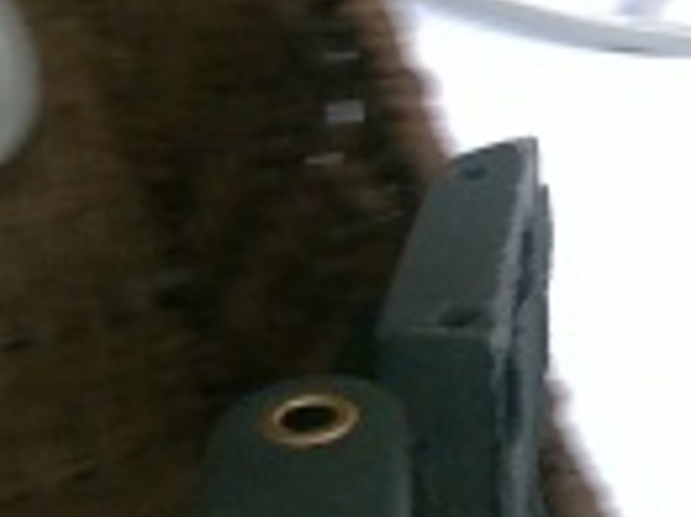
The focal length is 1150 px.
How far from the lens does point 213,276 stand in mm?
237

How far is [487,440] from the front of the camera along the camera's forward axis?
76 mm

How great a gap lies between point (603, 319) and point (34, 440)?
14.2 centimetres

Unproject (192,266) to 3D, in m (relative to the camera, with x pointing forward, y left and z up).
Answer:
(0.249, 0.030, -0.001)

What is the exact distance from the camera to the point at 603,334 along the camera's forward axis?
29.9 cm

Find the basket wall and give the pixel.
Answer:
[145, 108]

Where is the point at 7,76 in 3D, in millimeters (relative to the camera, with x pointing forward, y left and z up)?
(262, 70, 39)

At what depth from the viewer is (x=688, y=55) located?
0.353m

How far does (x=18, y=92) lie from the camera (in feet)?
0.863

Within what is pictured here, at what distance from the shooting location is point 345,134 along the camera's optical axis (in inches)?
6.66

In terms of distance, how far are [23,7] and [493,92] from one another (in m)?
0.122

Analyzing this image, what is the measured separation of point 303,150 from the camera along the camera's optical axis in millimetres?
185

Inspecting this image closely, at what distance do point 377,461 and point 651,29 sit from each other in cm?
30.0

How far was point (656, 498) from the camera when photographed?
0.930 feet
